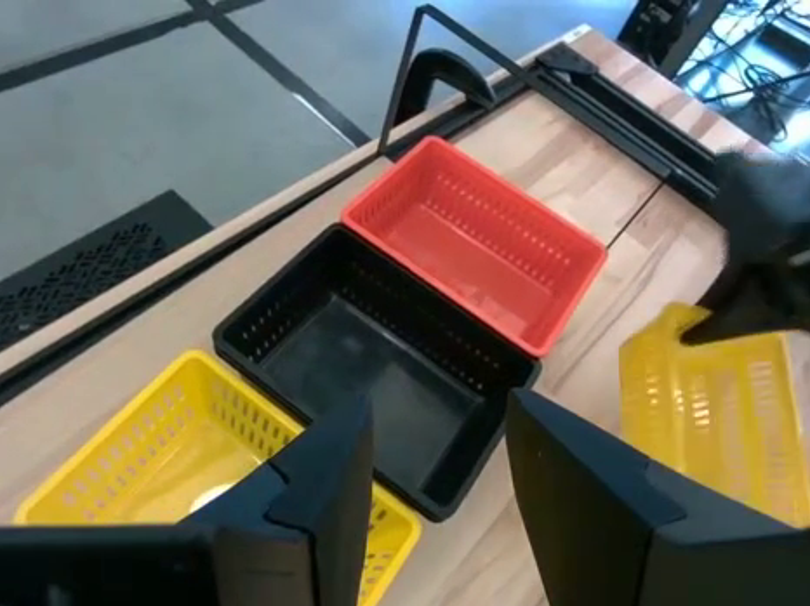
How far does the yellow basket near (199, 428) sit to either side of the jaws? left 12.6 cm
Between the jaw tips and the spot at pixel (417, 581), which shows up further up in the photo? the jaw tips
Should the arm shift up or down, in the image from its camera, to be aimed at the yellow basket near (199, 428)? down
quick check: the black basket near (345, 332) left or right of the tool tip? left
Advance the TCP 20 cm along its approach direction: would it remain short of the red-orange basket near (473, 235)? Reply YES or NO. YES
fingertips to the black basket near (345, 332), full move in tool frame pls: left 4.1 cm; down 8.7 cm; forward 26.6 cm
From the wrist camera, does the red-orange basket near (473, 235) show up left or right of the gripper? right
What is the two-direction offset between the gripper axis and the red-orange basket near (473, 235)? right 5.6 cm; down 3.5 cm
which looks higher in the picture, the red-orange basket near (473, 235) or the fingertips the red-orange basket near (473, 235)
